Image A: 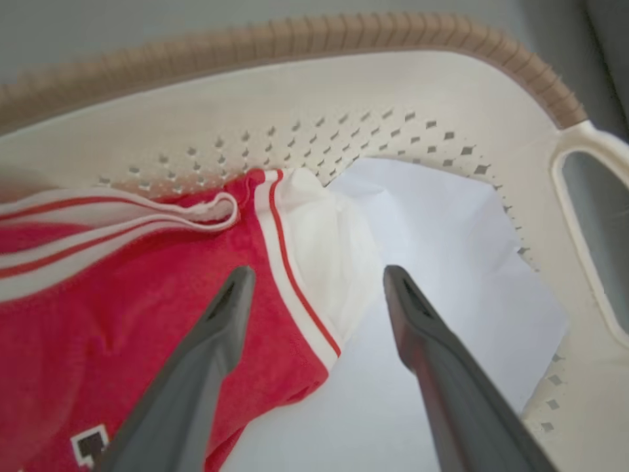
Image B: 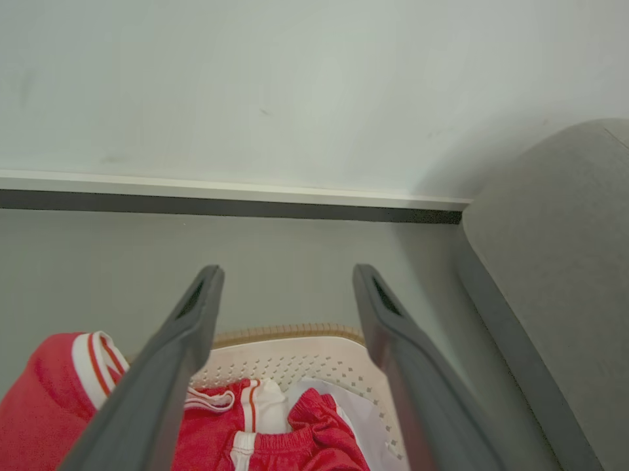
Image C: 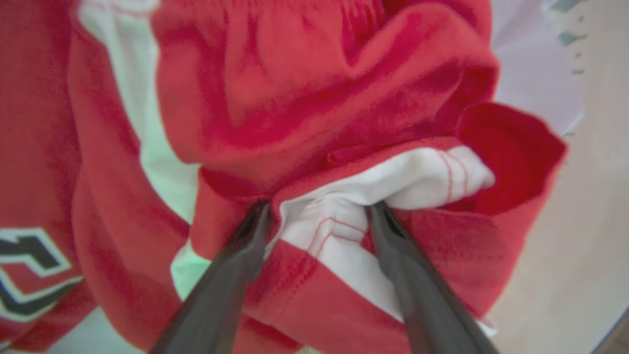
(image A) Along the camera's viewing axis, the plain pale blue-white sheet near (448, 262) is 20.3 centimetres out.
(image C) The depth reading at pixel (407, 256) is 7.4 centimetres.
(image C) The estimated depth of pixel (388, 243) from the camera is 8.0 centimetres.
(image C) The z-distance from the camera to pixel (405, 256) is 7.5 centimetres.
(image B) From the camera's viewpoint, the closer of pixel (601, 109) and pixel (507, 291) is pixel (507, 291).
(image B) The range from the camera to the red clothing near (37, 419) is 15.8 centimetres.
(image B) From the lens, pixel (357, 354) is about 31.3 centimetres away.
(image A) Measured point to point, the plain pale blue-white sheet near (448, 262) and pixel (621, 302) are 29.6 centimetres apart.
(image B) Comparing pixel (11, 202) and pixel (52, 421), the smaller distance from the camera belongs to pixel (52, 421).
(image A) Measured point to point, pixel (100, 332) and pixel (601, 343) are 24.0 centimetres apart.
